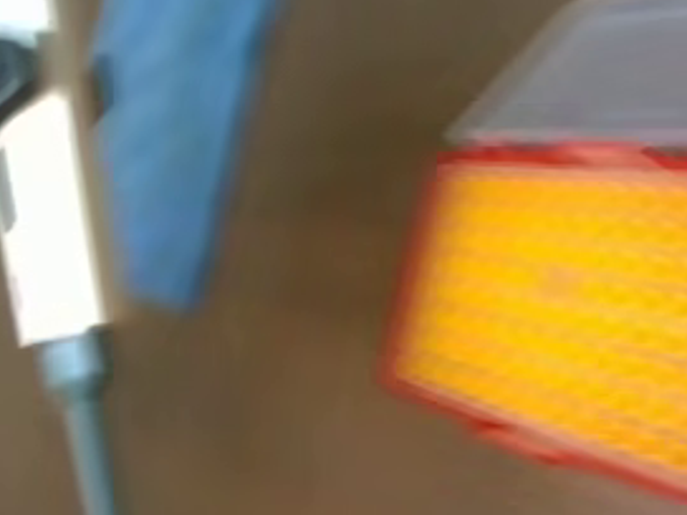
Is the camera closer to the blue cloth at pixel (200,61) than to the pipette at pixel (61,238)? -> No.
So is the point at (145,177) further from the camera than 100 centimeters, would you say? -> No.
